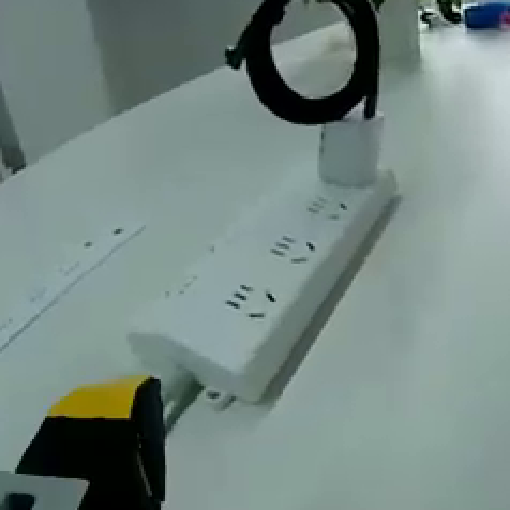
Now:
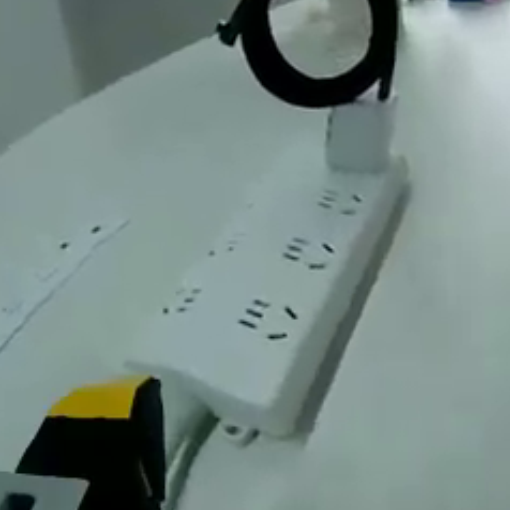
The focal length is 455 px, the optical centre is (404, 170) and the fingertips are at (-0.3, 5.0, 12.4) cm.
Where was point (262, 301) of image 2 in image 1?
[247, 286]
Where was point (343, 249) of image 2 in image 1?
[325, 248]
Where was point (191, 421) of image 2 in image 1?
[177, 387]
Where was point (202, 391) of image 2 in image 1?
[190, 360]
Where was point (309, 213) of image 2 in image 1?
[298, 217]
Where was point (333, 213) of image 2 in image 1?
[320, 217]
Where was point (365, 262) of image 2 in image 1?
[346, 260]
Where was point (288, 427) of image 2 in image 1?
[260, 392]
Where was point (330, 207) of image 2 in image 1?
[318, 212]
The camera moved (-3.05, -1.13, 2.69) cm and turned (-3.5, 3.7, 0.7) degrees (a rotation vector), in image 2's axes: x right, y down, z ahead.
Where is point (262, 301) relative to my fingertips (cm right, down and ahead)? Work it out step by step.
In image 1: (247, 286)
Lens distortion: large, but it mostly cancels out here
Corrected for the turn = (247, 286) rotated by (3.5, -3.7, -0.7) degrees = (217, 261)
Disparity in x = 217 - 262 = -45 px
Pixels from centre = 217 - 404 = -187 px
Depth = (focal length · move right - pixels from centre · move ahead) / disparity = (455 · (-3.05) - (-187) · 2.69) / (-45) = (-1387.75 - (-503.03)) / (-45) = -884.72 / (-45) = 19.7 cm
Right of the camera ≈ -6.6 cm
Down from the camera ≈ 6.0 cm
Offset = (right, down, depth) - fingertips = (-6.6, 6.0, 19.7) - (-0.3, 5.0, 12.4) = (-6.3, 1.0, 7.3) cm
Between the fingers? no
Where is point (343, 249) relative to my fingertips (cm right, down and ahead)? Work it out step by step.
In image 1: (325, 248)
Lens distortion: small
Corrected for the turn = (325, 248) rotated by (3.5, -3.7, -0.7) degrees = (296, 222)
Disparity in x = 296 - 343 = -47 px
Pixels from centre = 296 - 404 = -108 px
Depth = (focal length · move right - pixels from centre · move ahead) / disparity = (455 · (-3.05) - (-108) · 2.69) / (-47) = (-1387.75 - (-290.52)) / (-47) = -1097.23 / (-47) = 23.3 cm
Right of the camera = (x - centre x) · depth / focal length = (343 - 404) · 23.3 / 455 = -3.1 cm
Down from the camera = (y - centre y) · depth / focal length = (249 - 170) · 23.3 / 455 = 4.0 cm
Offset = (right, down, depth) - fingertips = (-3.1, 4.0, 23.3) - (-0.3, 5.0, 12.4) = (-2.8, -1.0, 10.9) cm
Between the fingers? no
